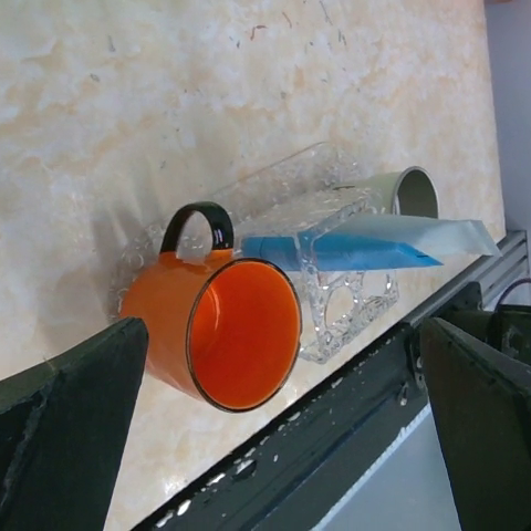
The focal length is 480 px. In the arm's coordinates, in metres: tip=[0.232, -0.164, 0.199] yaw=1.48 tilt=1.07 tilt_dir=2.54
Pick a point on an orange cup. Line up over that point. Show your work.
Orange cup: pixel (216, 306)
Spot straight below the gripper: (71, 297)
Offset right in the picture ≈ 0.089 m
Offset up in the picture ≈ -0.008 m
Picture right, in the arm's axes = (cos(yaw), sin(yaw)) = (cos(1.48), sin(1.48)) = (0.091, 0.996)
Picture up, in the arm's axes = (-sin(yaw), cos(yaw)) = (-0.996, 0.091)
Move = offset right × picture right + offset up × picture up = 0.089 × (0.091, 0.996) + (-0.008) × (-0.996, 0.091) = (0.016, 0.088) m
New position = tip + move = (0.232, -0.164) + (0.016, 0.088) = (0.248, -0.076) m
Distance to move = √(0.016² + 0.088²) = 0.089 m
Lined up before the move (within 0.02 m)? 0.089 ≥ 0.02, so no
